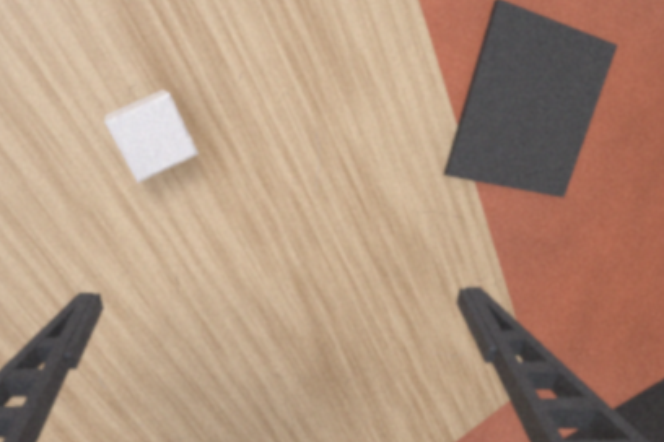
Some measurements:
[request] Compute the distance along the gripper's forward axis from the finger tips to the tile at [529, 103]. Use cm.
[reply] About 20.6 centimetres.
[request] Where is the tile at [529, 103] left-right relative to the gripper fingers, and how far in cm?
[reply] Right by 16.2 centimetres.
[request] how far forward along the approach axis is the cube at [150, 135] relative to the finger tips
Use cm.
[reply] About 10.5 centimetres.
